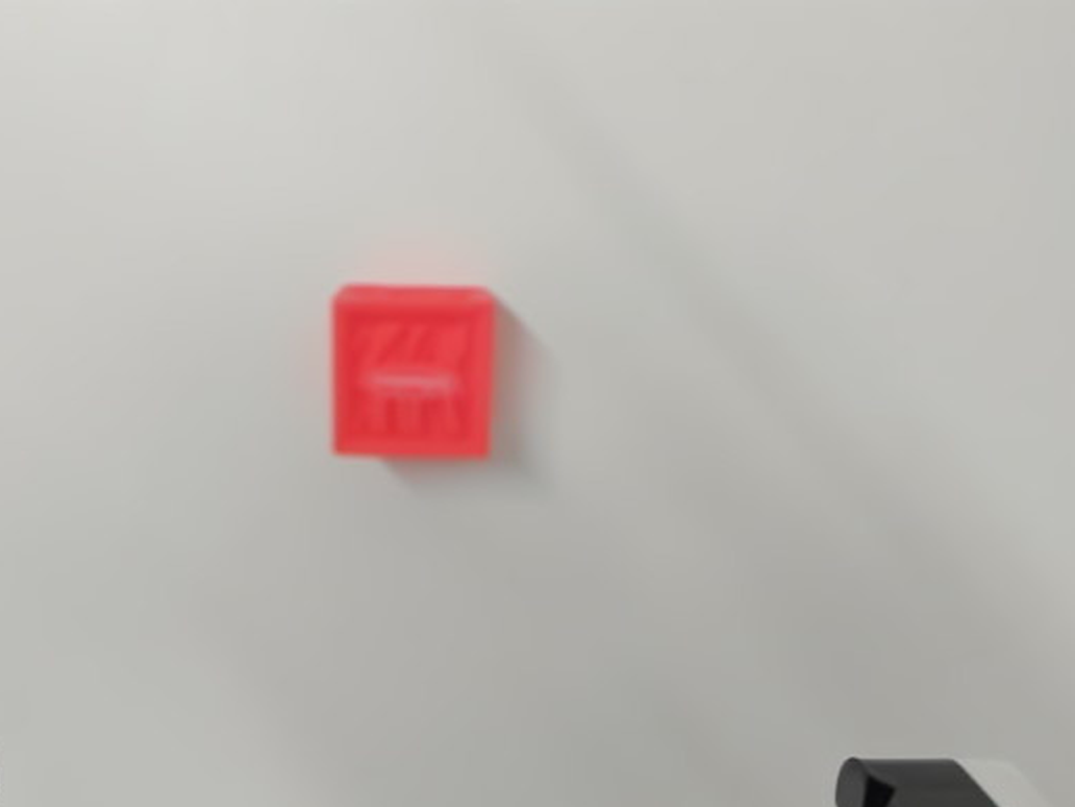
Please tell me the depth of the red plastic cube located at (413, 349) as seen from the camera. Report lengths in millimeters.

The camera is 350 mm from the red plastic cube located at (413, 349).

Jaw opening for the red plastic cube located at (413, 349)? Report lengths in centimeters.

Roughly 5.2 cm.

